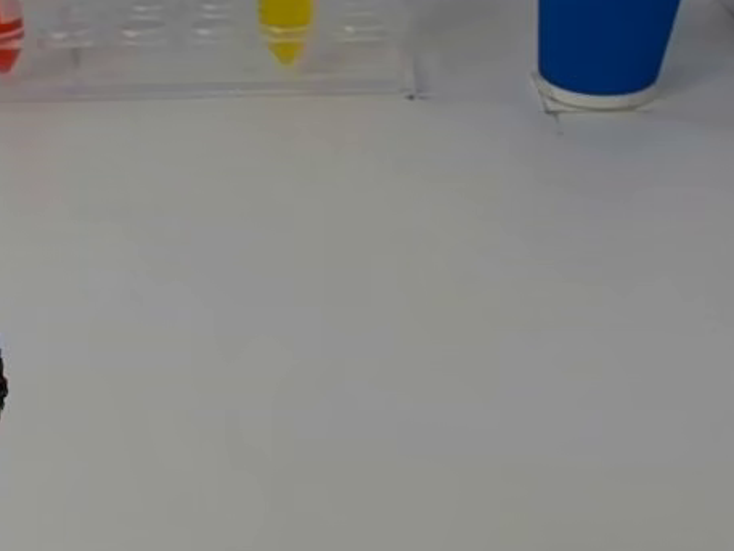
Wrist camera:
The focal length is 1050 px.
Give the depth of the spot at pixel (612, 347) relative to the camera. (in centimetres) 36
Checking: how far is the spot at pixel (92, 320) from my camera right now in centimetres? 37
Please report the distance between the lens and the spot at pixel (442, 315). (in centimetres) 38
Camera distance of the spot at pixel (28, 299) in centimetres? 38
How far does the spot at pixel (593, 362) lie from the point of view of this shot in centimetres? 35
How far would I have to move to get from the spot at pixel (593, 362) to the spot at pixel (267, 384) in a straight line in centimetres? 11
